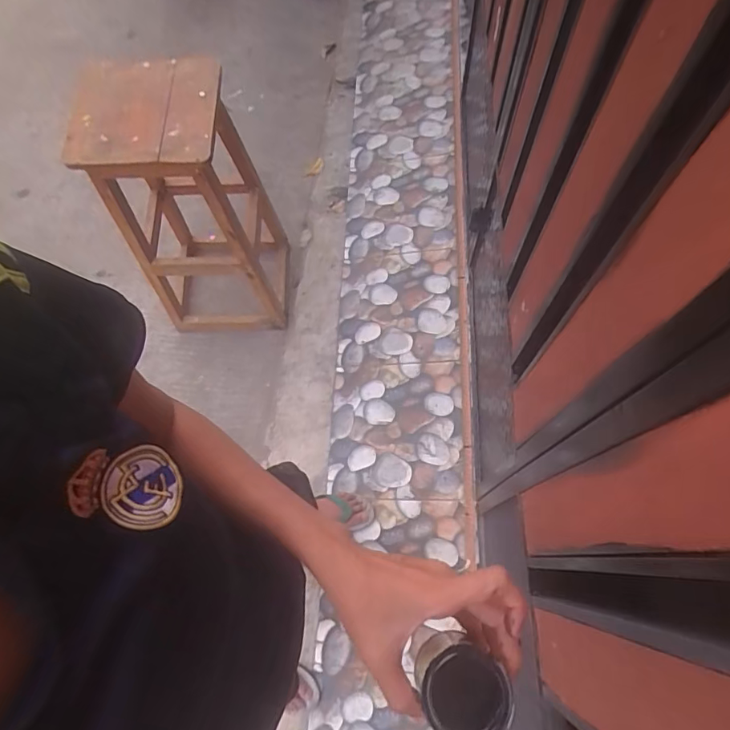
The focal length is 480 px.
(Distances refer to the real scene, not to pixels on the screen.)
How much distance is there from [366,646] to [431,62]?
2.05 m

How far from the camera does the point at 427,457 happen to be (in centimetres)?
132.7

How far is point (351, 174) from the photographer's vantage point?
5.836 ft

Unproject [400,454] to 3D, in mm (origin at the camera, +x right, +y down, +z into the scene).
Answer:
(101, 253, 1347)

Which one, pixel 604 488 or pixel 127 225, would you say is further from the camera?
pixel 127 225

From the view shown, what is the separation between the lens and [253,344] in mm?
1598

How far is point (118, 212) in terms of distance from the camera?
1.12 metres

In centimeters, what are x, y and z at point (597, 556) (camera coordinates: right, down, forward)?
(23.9, 19.7, 49.1)

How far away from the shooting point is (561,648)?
1.921ft

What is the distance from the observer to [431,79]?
1746 mm

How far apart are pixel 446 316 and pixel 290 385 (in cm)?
53.4

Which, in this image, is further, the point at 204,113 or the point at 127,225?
the point at 127,225

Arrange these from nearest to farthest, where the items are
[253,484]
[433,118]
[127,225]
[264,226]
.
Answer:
1. [253,484]
2. [127,225]
3. [264,226]
4. [433,118]

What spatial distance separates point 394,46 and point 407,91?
31.5 centimetres

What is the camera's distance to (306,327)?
5.232 ft

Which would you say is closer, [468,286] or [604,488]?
[604,488]

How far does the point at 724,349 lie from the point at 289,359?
1.35 metres

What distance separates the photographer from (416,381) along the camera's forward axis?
1.42 metres

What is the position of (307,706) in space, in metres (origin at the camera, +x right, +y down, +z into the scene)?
(-0.140, 0.832, 1.161)

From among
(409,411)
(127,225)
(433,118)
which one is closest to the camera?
(127,225)

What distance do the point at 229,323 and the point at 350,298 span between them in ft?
1.36

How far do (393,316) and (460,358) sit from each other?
0.26 m

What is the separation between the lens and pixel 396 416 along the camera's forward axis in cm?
139.3
